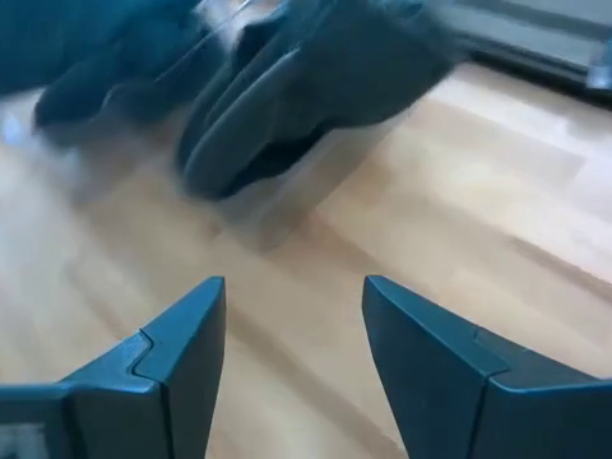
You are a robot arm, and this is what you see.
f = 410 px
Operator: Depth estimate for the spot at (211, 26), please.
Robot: Looks like 38.5cm.
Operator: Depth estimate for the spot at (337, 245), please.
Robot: Looks like 35.5cm.
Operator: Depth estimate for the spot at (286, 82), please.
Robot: Looks like 26.4cm.
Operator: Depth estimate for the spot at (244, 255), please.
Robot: Looks like 36.4cm.
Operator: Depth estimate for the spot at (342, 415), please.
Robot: Looks like 29.6cm.
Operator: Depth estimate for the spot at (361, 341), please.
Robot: Looks like 31.7cm.
